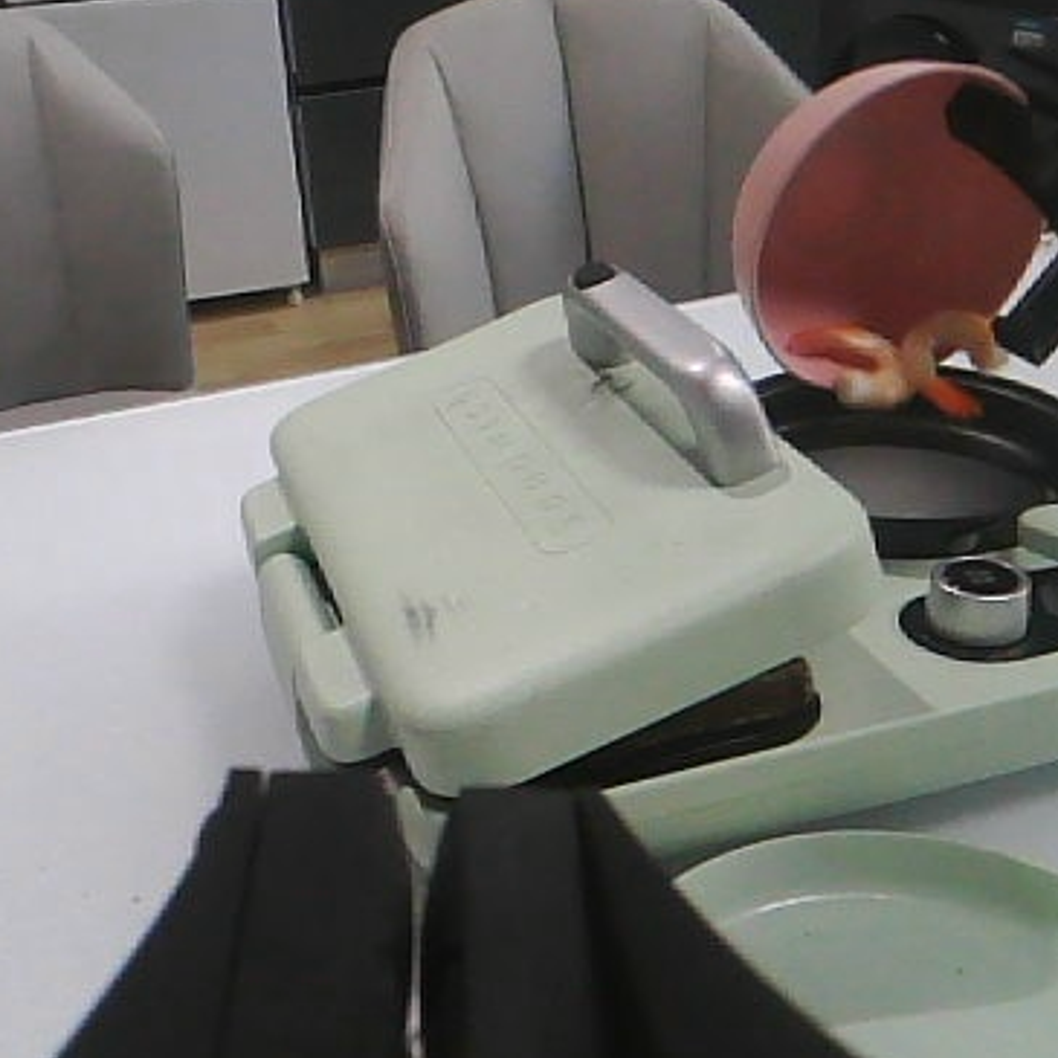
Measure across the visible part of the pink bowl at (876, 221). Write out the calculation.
Actual size ≈ 10.5 cm
Opposite edges: (833, 82), (932, 310)
Size in pixels = √((932 - 833)² + (310 - 82)²) = 249 px
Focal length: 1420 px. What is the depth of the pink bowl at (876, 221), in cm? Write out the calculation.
Depth = focal length × actual size / size in pixels = 1420 × 10.5 / 249 = 59.9 cm
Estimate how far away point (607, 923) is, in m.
0.092
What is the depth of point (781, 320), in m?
0.593
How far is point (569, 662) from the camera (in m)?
0.431
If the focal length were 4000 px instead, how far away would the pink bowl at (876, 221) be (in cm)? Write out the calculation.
Depth = focal length × actual size / size in pixels = 4000 × 10.5 / 249 = 168.7 cm
